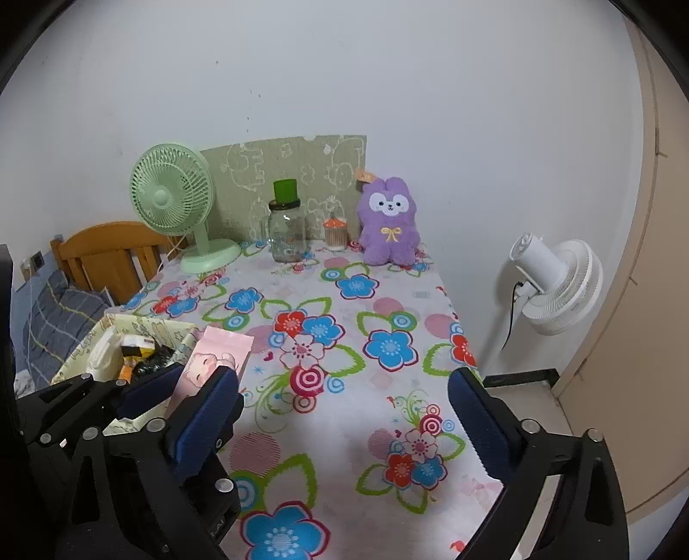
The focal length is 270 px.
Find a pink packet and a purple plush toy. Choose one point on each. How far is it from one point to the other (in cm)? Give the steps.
Pink packet: at (218, 346), depth ≈ 15.0 cm
Purple plush toy: at (386, 209), depth ≈ 55.9 cm
Offset across the image ≈ 28.2 cm
Depth offset = 55.9 - 15.0 = 40.9 cm
Total distance = √(offset across the image² + depth offset²) = √(28.2² + 40.9²) = 49.7 cm
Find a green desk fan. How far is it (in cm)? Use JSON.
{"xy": [171, 183], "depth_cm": 41.5}
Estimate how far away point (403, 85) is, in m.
0.474
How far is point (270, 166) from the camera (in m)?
0.610
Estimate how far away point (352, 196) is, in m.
0.648
